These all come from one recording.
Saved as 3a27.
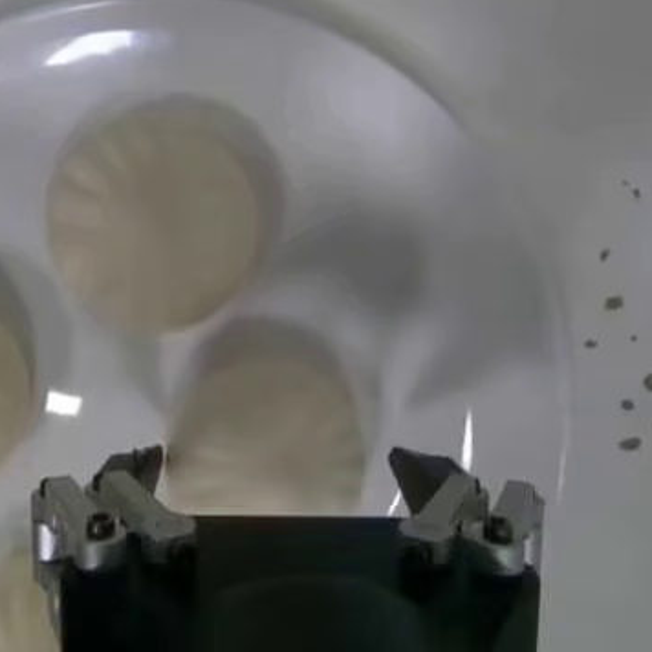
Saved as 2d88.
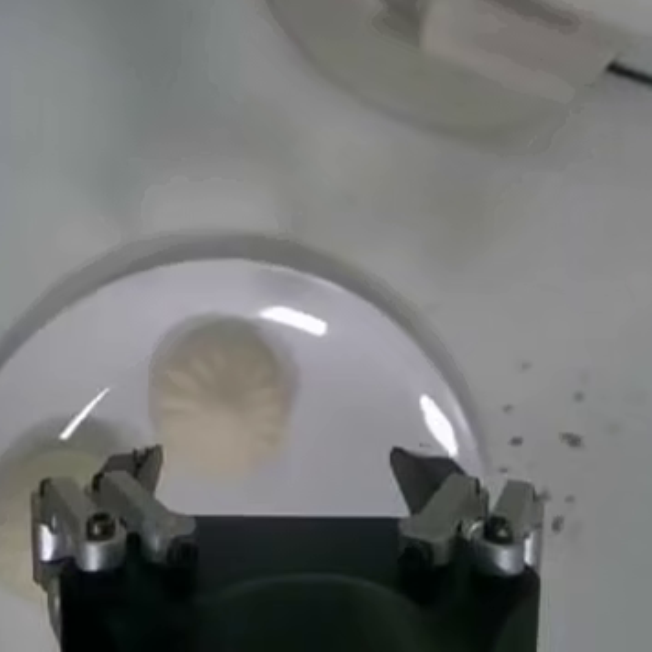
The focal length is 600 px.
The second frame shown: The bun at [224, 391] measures 8.6 cm across.
